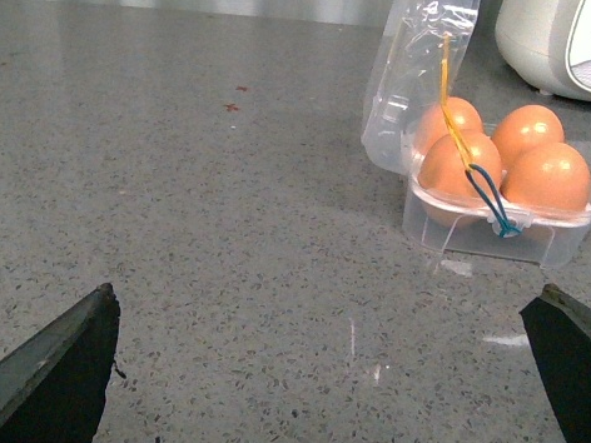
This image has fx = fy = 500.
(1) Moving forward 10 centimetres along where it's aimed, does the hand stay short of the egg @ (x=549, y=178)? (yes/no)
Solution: yes
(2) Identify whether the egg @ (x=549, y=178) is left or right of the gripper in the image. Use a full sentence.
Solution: For alignment with the egg @ (x=549, y=178), the direction of travel is right.
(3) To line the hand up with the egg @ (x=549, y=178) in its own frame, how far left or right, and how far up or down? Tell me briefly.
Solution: The gripper should go 12.8 centimetres right and 4.7 centimetres down.
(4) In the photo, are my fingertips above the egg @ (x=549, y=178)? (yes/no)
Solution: No.
